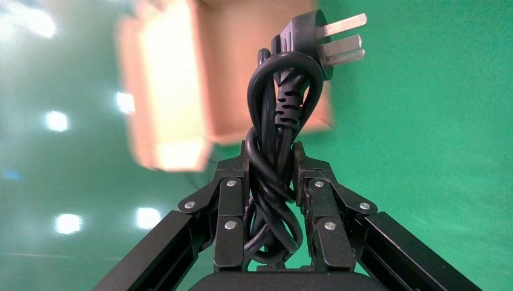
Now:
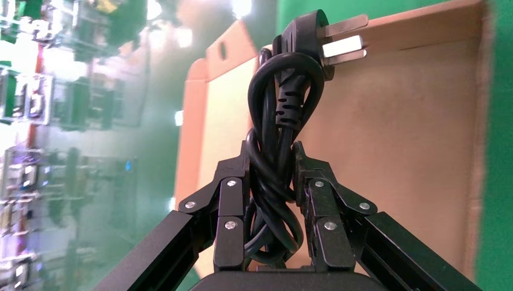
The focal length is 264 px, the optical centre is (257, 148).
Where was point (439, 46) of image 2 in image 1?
out of view
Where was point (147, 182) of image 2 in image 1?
[90, 135]
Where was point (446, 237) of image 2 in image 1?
hidden
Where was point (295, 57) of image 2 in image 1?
moved
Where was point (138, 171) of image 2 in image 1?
[75, 129]
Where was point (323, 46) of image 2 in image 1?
moved
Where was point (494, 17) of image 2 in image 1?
out of view
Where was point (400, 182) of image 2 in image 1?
hidden
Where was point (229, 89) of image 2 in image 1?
[164, 31]
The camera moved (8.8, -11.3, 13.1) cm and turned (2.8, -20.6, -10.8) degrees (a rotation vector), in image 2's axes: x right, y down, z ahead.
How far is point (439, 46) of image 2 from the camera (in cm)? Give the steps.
Same point in image 1: out of view, so can't triangulate
Estimated depth ≈ 20.6 cm
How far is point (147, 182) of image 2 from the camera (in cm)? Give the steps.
Same point in image 1: (90, 135)
Lens distortion: small
With the camera's turn undone = (90, 135) rotated by (-2.8, 20.6, 10.8) degrees = (205, 130)
Disparity in x = 205 − 147 = 58 px
Pixels from centre = 205 − 257 = -52 px
Depth = (focal length × move right − pixels from centre × move ahead) ÷ disparity = (264 × 8.8 − (-52) × 13.1) ÷ 58 = (2323.2 − (-681.2)) ÷ 58 = 3004.4 ÷ 58 = 51.8 cm
